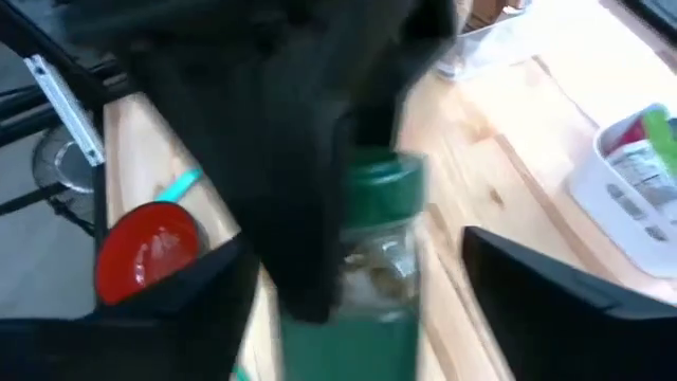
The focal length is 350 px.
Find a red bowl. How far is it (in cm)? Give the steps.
Location: (151, 247)
Edges: (95, 272), (194, 219)
Size in the image = √((194 - 95)² + (272 - 219)²) = 112 px
True size ≈ 11.0 cm
Distance = focal length × true size / size in the image = 350 × 11.0 / 112 = 34.4 cm
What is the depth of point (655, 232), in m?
0.27
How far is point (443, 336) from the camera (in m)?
0.32
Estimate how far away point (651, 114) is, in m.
0.26
